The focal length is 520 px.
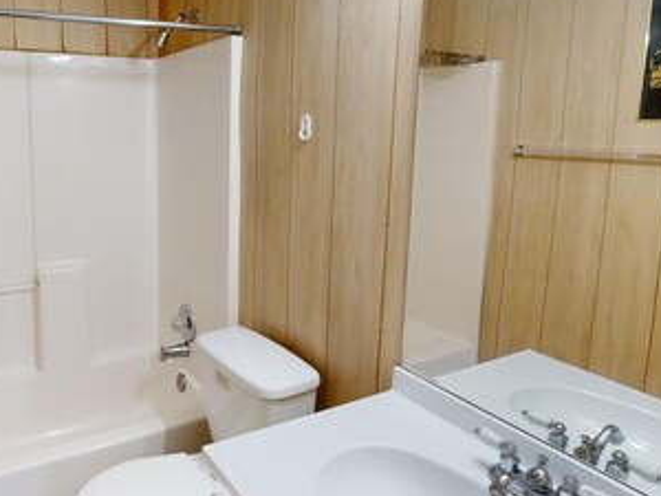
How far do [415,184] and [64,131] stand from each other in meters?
1.54

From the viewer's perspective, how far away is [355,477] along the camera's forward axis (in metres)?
1.10

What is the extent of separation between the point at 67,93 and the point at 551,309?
6.20 ft

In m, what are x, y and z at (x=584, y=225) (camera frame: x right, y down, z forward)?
(0.42, -0.05, 1.06)

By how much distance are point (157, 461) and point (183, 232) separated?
92 centimetres

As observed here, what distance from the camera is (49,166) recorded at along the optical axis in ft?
6.53

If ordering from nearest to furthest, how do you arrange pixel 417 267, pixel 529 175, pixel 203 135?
pixel 529 175
pixel 417 267
pixel 203 135

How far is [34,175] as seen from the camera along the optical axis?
1.96 metres

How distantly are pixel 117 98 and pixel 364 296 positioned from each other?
144 centimetres

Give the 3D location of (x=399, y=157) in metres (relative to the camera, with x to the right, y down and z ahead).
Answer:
(0.15, -0.22, 1.31)

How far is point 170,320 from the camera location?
7.62 ft

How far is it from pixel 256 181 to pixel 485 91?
0.83m

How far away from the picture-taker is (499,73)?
3.71 ft

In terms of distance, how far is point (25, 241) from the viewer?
199 cm

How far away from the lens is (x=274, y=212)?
1714 millimetres

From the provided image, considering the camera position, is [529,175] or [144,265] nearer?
[529,175]

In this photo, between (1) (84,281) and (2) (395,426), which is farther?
(1) (84,281)

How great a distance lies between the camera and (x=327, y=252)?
5.08 ft

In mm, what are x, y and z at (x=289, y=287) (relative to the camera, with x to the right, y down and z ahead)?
(-148, 121, 1702)

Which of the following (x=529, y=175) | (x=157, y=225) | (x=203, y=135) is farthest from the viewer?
(x=157, y=225)

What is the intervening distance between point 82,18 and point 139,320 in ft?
4.70

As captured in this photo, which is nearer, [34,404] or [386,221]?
[386,221]

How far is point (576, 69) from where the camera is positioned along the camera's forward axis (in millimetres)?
1020
